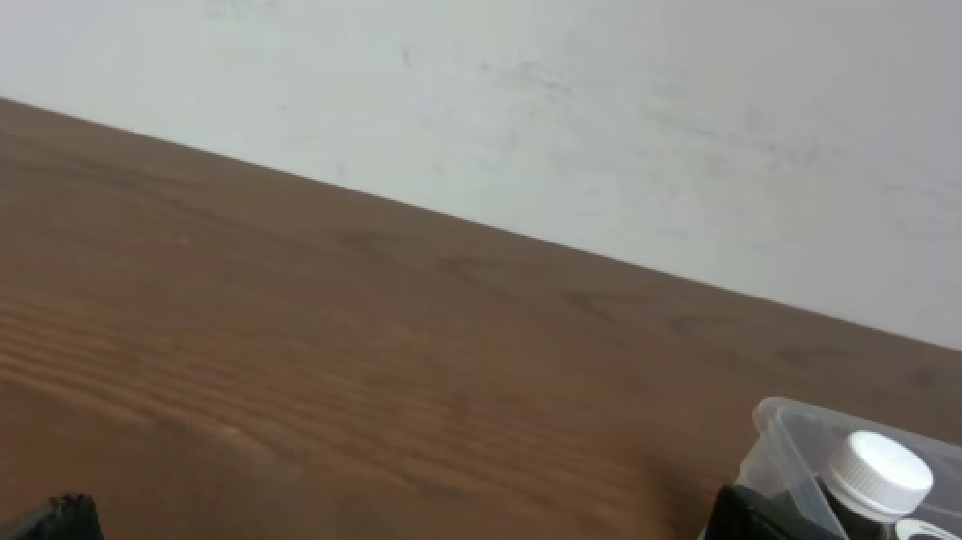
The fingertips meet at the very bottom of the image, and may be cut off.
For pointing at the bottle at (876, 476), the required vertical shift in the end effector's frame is down.
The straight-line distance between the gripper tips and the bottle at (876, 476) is 23.8 cm.
